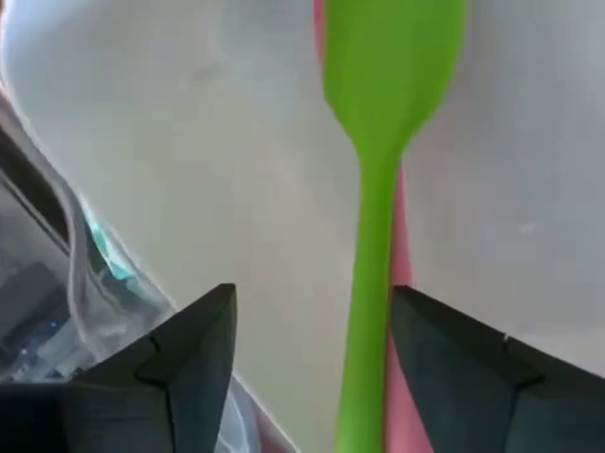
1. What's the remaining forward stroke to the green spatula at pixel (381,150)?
1.4 cm
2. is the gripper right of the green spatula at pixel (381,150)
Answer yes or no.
no
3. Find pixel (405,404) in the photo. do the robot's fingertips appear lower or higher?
higher
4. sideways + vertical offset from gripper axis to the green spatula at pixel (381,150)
1.8 cm to the right, then 3.8 cm up
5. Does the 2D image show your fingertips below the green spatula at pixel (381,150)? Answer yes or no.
yes
